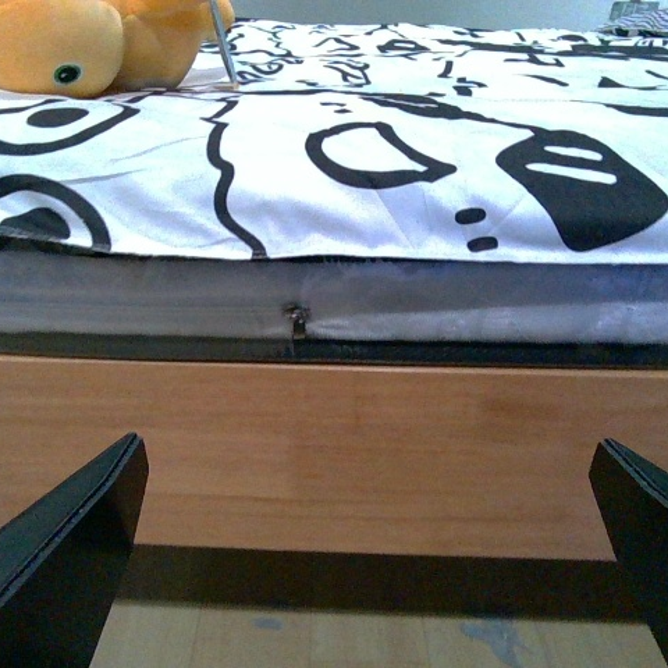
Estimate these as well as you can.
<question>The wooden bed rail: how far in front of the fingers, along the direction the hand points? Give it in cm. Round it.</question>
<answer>17 centimeters</answer>
